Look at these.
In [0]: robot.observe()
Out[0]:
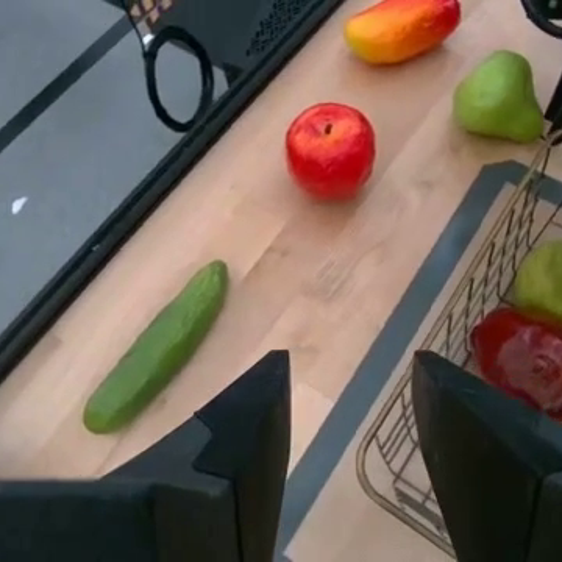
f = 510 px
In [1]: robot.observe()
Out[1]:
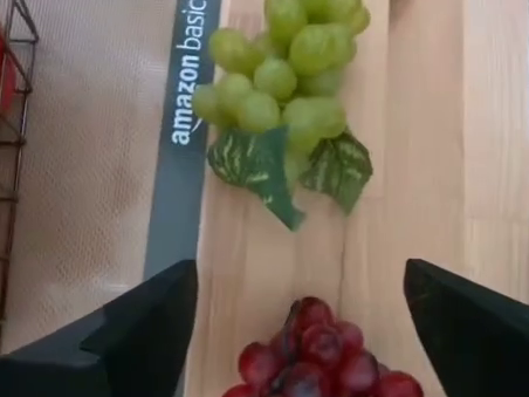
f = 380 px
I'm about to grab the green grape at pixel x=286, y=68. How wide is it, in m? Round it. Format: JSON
{"estimate_m": 0.02}
